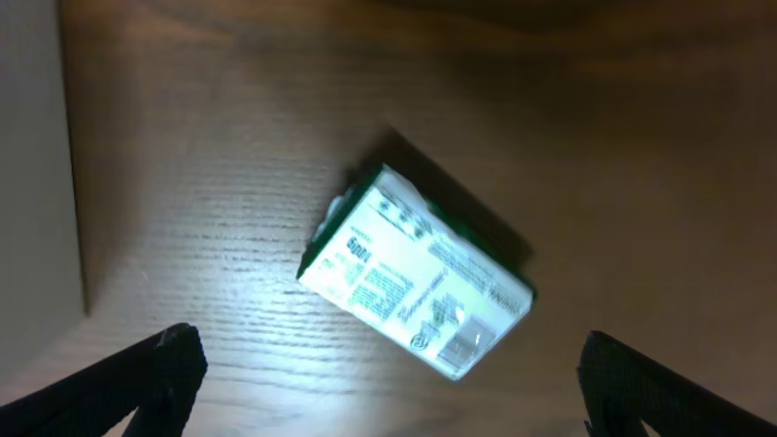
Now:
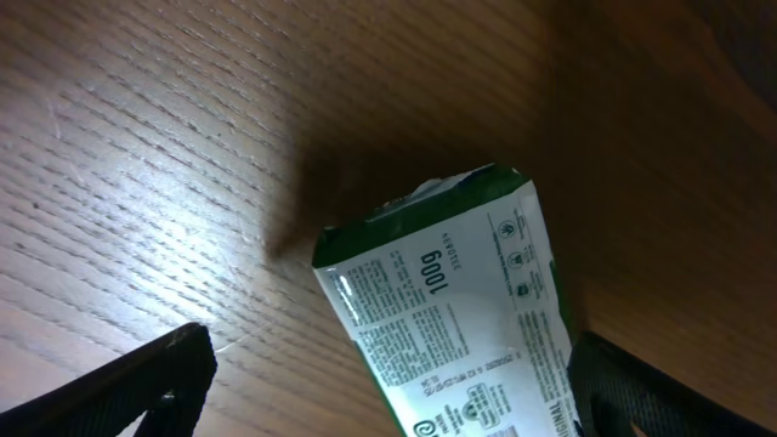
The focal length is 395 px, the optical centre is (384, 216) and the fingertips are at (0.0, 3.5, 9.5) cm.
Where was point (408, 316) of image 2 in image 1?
[362, 282]
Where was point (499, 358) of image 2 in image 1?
[435, 280]
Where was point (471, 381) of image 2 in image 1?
[427, 302]
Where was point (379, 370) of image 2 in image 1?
[367, 320]
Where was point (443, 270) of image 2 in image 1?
[363, 245]
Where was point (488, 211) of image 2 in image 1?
[366, 202]
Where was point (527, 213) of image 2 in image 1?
[391, 189]
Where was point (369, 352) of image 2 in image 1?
[355, 312]
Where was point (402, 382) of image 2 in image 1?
[384, 321]
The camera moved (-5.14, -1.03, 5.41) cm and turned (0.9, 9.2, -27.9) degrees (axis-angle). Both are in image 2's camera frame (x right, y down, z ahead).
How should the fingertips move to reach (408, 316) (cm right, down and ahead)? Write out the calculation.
Match in image 1: (362, 282)
Lens distortion: small
Corrected for the turn = (362, 282) rotated by (-0.9, -9.2, 27.9) degrees = (269, 256)
Parallax in x = 269 − 408 = -139 px
Pixels from centre = 269 − 384 = -115 px
Depth = (focal length × move right − pixels from centre × move ahead) / parallax = (395 × (-5.14) − (-115) × 5.41) / (-139) = (-2030.3 − (-622.15)) / (-139) = -1408.15 / (-139) = 10.1 cm
Right of the camera = (x − centre x) × depth / focal length = (408 − 384) × 10.1 / 395 = 0.6 cm
Down from the camera = (y − centre y) × depth / focal length = (316 − 216) × 10.1 / 395 = 2.6 cm
From the fingertips = (right, down, depth) − fingertips = (0.6, 2.6, 10.1) − (0.0, 3.5, 9.5) = (0.6, -0.9, 0.6) cm
Between the fingers? maybe
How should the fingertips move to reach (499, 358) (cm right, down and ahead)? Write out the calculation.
Match in image 1: (435, 280)
Lens distortion: small
Corrected for the turn = (435, 280) rotated by (-0.9, -9.2, 27.9) degrees = (336, 287)
Parallax in x = 336 − 499 = -163 px
Pixels from centre = 336 − 384 = -48 px
Depth = (focal length × move right − pixels from centre × move ahead) / parallax = (395 × (-5.14) − (-48) × 5.41) / (-163) = (-2030.3 − (-259.68)) / (-163) = -1770.62 / (-163) = 10.9 cm
Right of the camera = (x − centre x) × depth / focal length = (499 − 384) × 10.9 / 395 = 3.2 cm
Down from the camera = (y − centre y) × depth / focal length = (358 − 216) × 10.9 / 395 = 3.9 cm
From the fingertips = (right, down, depth) − fingertips = (3.2, 3.9, 10.9) − (0.0, 3.5, 9.5) = (3.2, 0.4, 1.4) cm
Between the fingers? maybe
